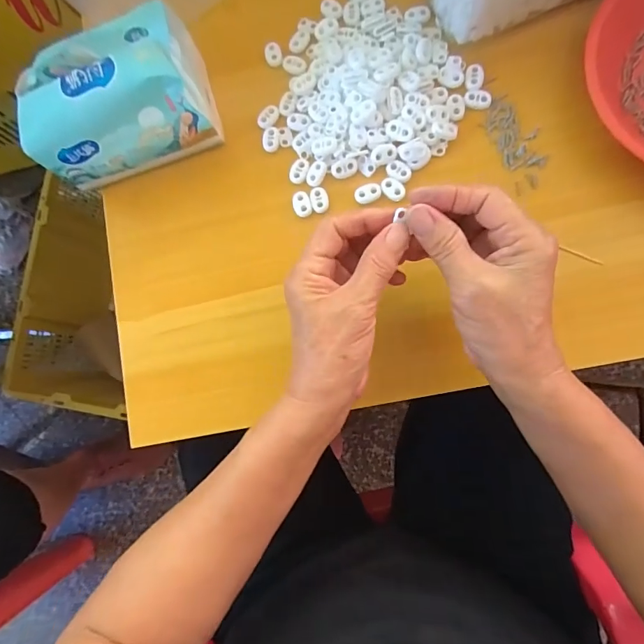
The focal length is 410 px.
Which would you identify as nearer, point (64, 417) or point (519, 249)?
point (519, 249)

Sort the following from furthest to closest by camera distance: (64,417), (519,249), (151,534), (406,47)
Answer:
1. (64,417)
2. (406,47)
3. (151,534)
4. (519,249)

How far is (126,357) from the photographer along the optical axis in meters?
0.361

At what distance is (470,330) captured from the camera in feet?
0.805

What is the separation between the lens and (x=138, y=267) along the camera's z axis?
368mm

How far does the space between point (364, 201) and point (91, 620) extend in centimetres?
35.5

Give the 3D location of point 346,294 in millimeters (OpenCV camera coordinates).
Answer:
(15, -17, 253)

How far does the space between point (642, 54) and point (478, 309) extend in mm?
288

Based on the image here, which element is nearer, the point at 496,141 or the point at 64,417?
the point at 496,141

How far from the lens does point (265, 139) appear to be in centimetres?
36.7

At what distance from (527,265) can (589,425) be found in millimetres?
101

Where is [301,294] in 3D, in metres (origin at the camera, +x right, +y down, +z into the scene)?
(-0.013, -0.017, 0.259)

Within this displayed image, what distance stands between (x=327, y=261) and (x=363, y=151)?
13.8 cm

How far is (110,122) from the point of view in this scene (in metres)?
0.322

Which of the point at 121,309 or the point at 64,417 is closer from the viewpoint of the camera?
the point at 121,309

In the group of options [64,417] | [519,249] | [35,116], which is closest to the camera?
[519,249]

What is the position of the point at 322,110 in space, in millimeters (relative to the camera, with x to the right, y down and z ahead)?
(0, -183, 355)

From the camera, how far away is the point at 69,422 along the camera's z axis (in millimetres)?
934

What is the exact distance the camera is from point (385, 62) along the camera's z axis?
34.4 cm

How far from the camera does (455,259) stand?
0.803 feet

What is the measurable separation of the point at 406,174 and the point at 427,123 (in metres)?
0.044

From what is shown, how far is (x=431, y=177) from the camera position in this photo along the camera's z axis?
36.3cm

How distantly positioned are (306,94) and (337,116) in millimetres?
39
